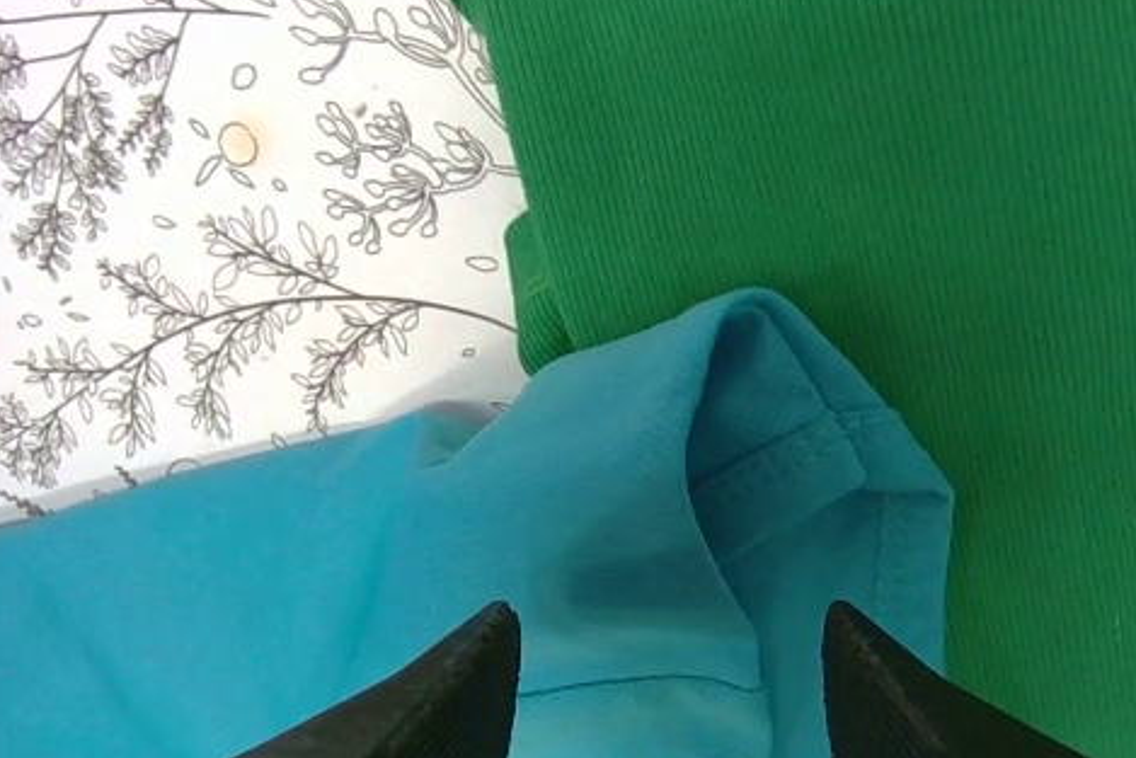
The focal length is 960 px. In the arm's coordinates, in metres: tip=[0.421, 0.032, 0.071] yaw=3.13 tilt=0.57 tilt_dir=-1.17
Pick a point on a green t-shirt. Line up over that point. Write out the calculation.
Green t-shirt: at (1093, 173)
Going straight down, the gripper lands at: (687, 588)
Error right in the image ~ 0.058 m
Error up in the image ~ 0.066 m
Image right, in the arm's axes = (cos(yaw), sin(yaw)) = (cos(3.13), sin(3.13)) = (-1.000, 0.012)
Image up, in the arm's axes = (-sin(yaw), cos(yaw)) = (-0.012, -1.000)
Move = error right * image right + error up * image up = 0.058 * (-1.000, 0.012) + 0.066 * (-0.012, -1.000) = (-0.059, -0.065) m
Goal = tip + move = (0.421, 0.032) + (-0.059, -0.065) = (0.362, -0.033) m
Distance to move = sqrt((-0.059)**2 + (-0.065)**2) = 0.088 m
Already lined up (within 0.02 m)? 0.088 >= 0.02, so no
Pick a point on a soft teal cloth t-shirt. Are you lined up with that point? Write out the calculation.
Soft teal cloth t-shirt: at (124, 604)
Going straight down, the gripper lands at: (687, 588)
Error right in the image ~ -0.154 m
Error up in the image ~ -0.038 m
Image right, in the arm's axes = (cos(yaw), sin(yaw)) = (cos(3.13), sin(3.13)) = (-1.000, 0.012)
Image up, in the arm's axes = (-sin(yaw), cos(yaw)) = (-0.012, -1.000)
Move = error right * image right + error up * image up = -0.154 * (-1.000, 0.012) + (-0.038) * (-0.012, -1.000) = (0.154, 0.036) m
Goal = tip + move = (0.421, 0.032) + (0.154, 0.036) = (0.575, 0.068) m
Distance to move = sqrt(0.154**2 + 0.036**2) = 0.158 m
Lined up (within 0.02 m)? 0.158 >= 0.02, so no
